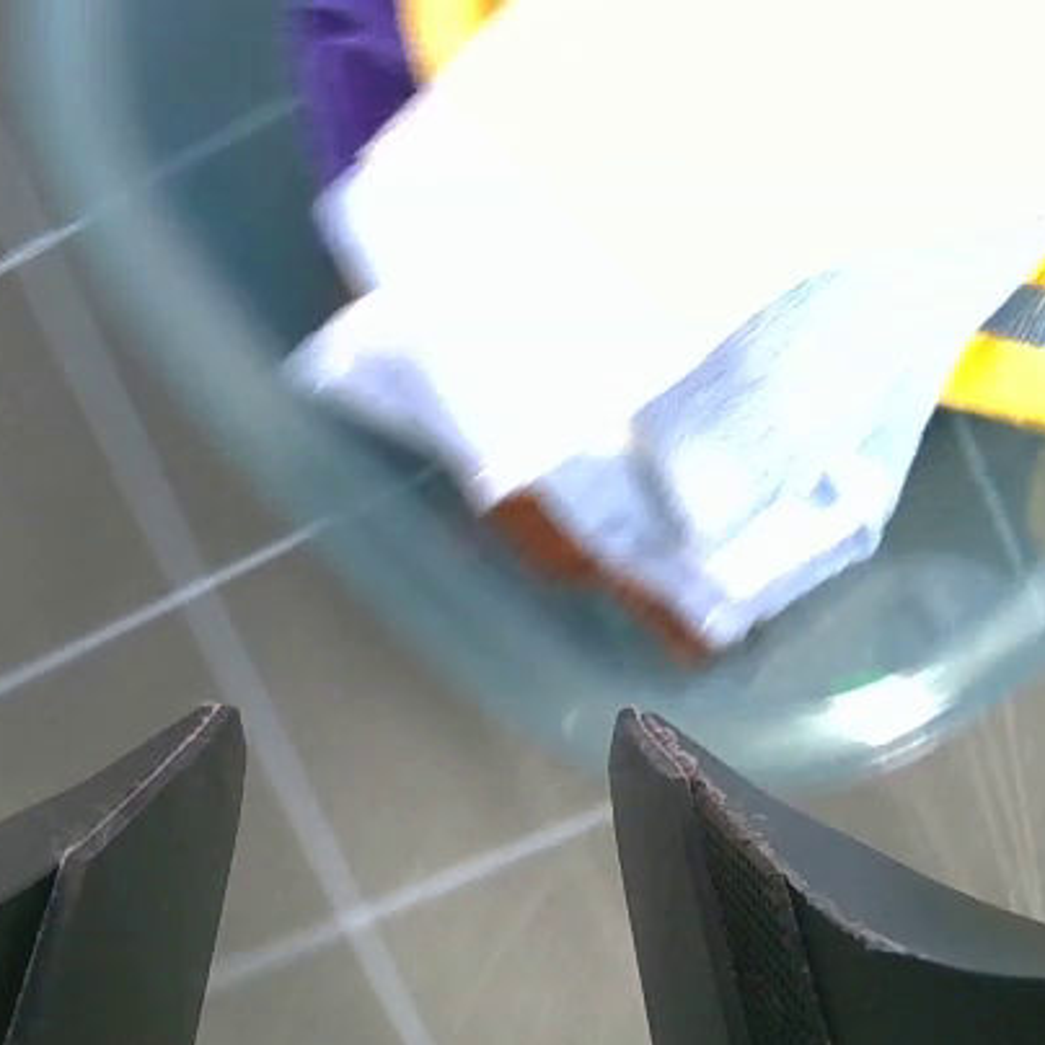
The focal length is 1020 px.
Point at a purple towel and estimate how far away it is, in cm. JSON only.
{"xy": [347, 40], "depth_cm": 24.1}
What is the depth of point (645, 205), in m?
0.20
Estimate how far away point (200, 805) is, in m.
0.12
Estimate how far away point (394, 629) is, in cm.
28.6
